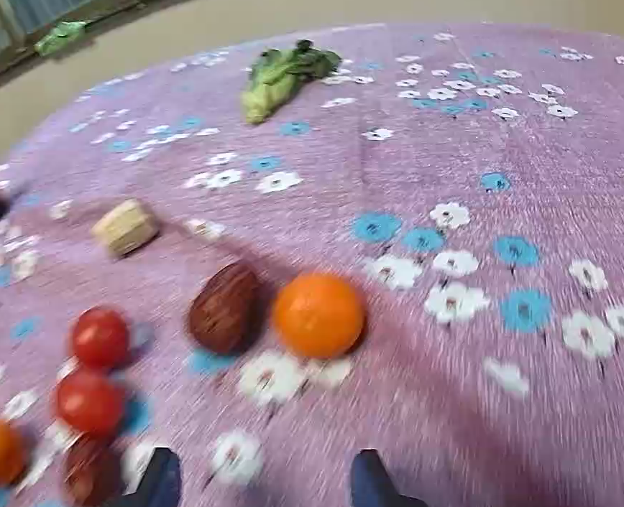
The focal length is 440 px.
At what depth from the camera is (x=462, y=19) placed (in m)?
1.05

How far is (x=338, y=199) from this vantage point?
25.2 cm

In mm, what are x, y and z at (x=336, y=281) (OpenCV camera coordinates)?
(9, 11, 168)

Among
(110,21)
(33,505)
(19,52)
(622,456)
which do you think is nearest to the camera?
(622,456)

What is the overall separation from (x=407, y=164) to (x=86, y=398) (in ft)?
0.72

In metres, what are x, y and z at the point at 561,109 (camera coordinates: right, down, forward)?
(0.202, -0.126, 0.307)

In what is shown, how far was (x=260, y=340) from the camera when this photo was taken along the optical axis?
0.19 metres

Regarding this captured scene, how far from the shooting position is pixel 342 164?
282mm

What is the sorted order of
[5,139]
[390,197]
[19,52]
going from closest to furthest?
[390,197]
[19,52]
[5,139]

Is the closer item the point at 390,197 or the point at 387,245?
the point at 387,245

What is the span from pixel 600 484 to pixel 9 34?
196.3cm

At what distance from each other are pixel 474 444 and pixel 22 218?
1.296 feet

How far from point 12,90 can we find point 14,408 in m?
1.70

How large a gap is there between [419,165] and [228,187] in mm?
123

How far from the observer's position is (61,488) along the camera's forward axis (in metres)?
0.14

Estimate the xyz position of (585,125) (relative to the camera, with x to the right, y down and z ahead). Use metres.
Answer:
(0.209, -0.109, 0.285)

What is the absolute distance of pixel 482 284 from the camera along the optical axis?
0.19 meters

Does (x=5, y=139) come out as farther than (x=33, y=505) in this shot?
Yes

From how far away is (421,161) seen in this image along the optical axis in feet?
0.89

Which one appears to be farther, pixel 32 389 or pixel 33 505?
pixel 32 389

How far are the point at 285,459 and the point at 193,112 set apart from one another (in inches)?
14.94

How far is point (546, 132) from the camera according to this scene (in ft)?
0.92

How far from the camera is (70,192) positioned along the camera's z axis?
36.4 centimetres
